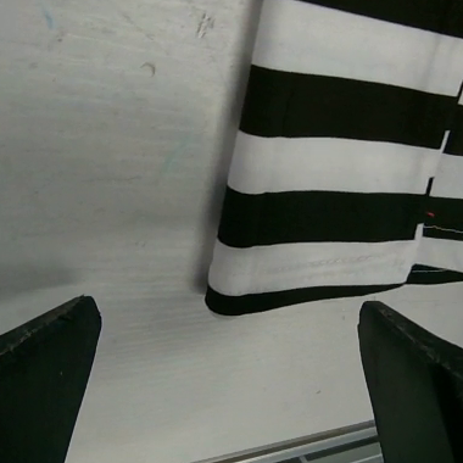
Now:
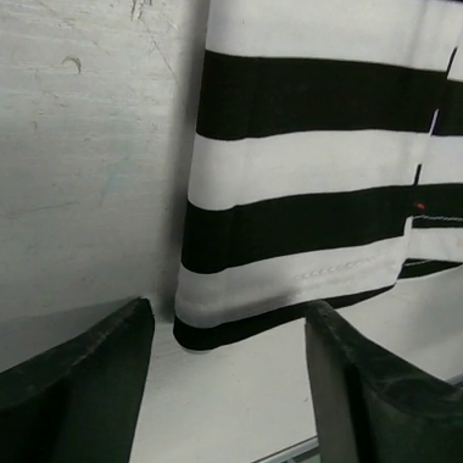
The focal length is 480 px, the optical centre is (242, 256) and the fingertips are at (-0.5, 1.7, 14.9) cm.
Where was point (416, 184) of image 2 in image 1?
[427, 195]
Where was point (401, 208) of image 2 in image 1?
[413, 215]
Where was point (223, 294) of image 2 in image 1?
[250, 268]
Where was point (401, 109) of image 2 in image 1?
[415, 126]
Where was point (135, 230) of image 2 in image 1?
[182, 206]
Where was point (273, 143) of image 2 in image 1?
[301, 143]
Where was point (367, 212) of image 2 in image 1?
[380, 214]
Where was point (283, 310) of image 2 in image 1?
[300, 290]
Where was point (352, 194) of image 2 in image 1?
[368, 196]
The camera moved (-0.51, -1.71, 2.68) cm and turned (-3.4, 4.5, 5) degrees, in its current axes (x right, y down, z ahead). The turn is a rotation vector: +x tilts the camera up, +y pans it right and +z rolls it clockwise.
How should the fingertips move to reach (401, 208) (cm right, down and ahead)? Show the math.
Same point in image 1: (413, 215)
Lens distortion: small
Corrected for the turn = (413, 215) rotated by (3.4, -4.5, -5) degrees = (367, 175)
Parallax in x = 367 - 401 = -34 px
Pixels from centre = 367 - 242 = 125 px
Depth = (focal length × move right - pixels from centre × move ahead) / parallax = (480 × (-0.51) - 125 × 2.68) / (-34) = (-244.8 - 335) / (-34) = -579.8 / (-34) = 17.1 cm
Right of the camera = (x - centre x) × depth / focal length = (401 - 242) × 17.1 / 480 = 5.7 cm
Down from the camera = (y - centre y) × depth / focal length = (208 - 256) × 17.1 / 480 = -1.7 cm
Offset = (right, down, depth) - fingertips = (5.7, -1.7, 17.1) - (-0.5, 1.7, 14.9) = (6.2, -3.4, 2.2) cm
Between the fingers? no
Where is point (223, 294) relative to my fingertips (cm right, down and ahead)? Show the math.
Same point in image 1: (250, 268)
Lens distortion: small
Corrected for the turn = (250, 268) rotated by (3.4, -4.5, -5) degrees = (212, 240)
Parallax in y = 240 - 294 = -54 px
Pixels from centre = 240 - 256 = -16 px
Depth = (focal length × move down - pixels from centre × move ahead) / parallax = (480 × (-1.71) - (-16) × 2.68) / (-54) = (-820.8 - (-42.88)) / (-54) = -777.92 / (-54) = 14.4 cm
Right of the camera = (x - centre x) × depth / focal length = (223 - 242) × 14.4 / 480 = -0.6 cm
Down from the camera = (y - centre y) × depth / focal length = (294 - 256) × 14.4 / 480 = 1.1 cm
Offset = (right, down, depth) - fingertips = (-0.6, 1.1, 14.4) - (-0.5, 1.7, 14.9) = (-0.1, -0.6, -0.5) cm
Between the fingers? yes
